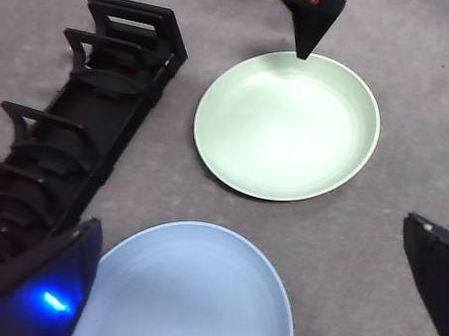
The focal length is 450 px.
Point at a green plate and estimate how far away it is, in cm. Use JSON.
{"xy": [287, 125], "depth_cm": 51.2}
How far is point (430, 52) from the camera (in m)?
0.55
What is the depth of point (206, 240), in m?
0.43
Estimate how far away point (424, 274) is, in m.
0.12
